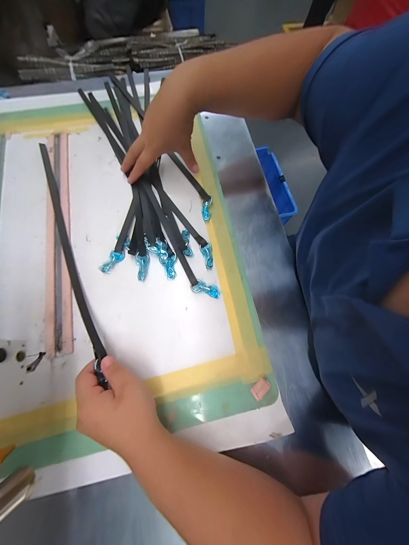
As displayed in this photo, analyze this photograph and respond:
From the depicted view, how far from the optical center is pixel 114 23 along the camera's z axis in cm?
98.7

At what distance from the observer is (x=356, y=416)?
8.62 inches

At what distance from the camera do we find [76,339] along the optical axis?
30.5 cm

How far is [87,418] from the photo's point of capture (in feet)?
0.697

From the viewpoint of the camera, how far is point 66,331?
0.307 meters

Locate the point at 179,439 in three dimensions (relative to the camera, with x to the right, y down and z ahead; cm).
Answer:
(-3.4, 22.9, 25.0)

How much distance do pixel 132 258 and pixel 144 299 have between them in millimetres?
77

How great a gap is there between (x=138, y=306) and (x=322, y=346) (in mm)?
302

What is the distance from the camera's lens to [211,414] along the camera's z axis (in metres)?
0.280

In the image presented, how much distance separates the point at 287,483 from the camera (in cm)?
27.8

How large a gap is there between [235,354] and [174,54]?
1.147 m

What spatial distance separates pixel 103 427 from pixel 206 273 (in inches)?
10.00

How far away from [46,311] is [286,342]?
0.423 metres

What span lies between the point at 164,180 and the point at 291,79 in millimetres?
276

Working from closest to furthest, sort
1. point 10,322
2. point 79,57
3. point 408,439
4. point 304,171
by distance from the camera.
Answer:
point 408,439 < point 10,322 < point 79,57 < point 304,171

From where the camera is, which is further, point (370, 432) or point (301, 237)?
point (301, 237)

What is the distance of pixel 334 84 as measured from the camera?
252mm

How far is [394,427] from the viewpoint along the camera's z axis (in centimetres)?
17.8

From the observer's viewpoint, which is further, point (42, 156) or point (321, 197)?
point (42, 156)

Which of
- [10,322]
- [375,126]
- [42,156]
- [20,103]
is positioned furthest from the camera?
[20,103]

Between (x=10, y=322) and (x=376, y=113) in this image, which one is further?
(x=10, y=322)

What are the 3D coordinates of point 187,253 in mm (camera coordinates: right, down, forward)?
(-33, -35, 344)

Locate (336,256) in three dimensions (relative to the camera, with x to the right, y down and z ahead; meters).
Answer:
(0.174, -0.021, 0.241)
